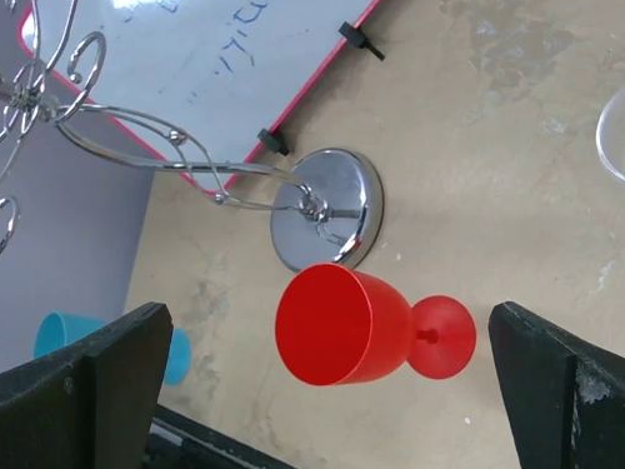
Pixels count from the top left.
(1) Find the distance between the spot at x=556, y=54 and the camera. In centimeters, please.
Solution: Approx. 47.0 centimeters
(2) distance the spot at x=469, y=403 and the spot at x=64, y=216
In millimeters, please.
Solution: Approx. 643 millimeters
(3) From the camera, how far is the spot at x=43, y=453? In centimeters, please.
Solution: Approx. 8.6 centimeters
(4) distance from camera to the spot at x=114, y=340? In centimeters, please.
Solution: Approx. 11.5 centimeters
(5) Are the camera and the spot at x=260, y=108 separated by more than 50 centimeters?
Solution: Yes
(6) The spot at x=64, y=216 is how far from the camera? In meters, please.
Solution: Approx. 0.818 meters
